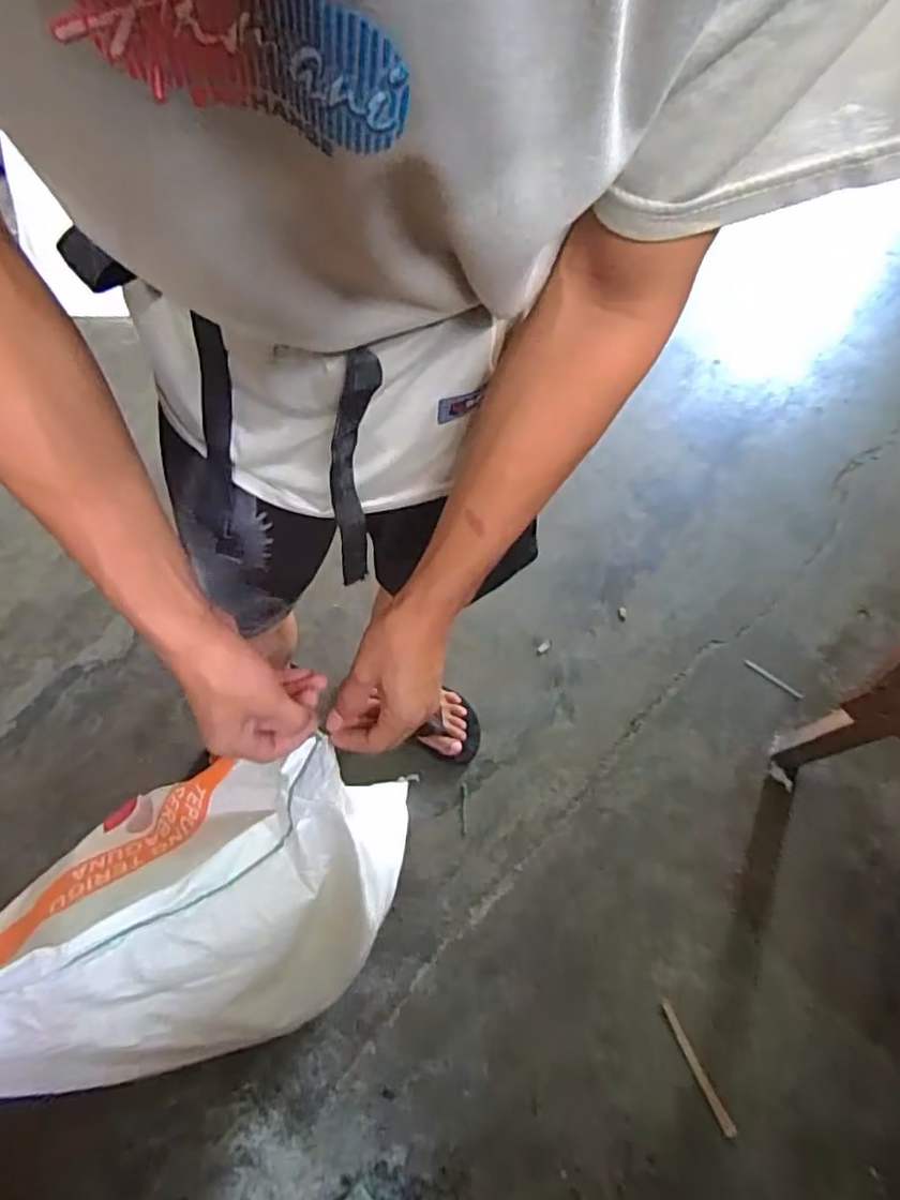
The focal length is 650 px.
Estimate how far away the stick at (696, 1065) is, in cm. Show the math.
Endpoints: (661, 999), (734, 1140)
Physical size ≈ 23.1 cm
Size in the image = √((734 - 661)² + (1140 - 999)²) = 159 px
Depth = focal length × physical size / size in the image = 650 × 23.1 / 159 = 94.4 cm
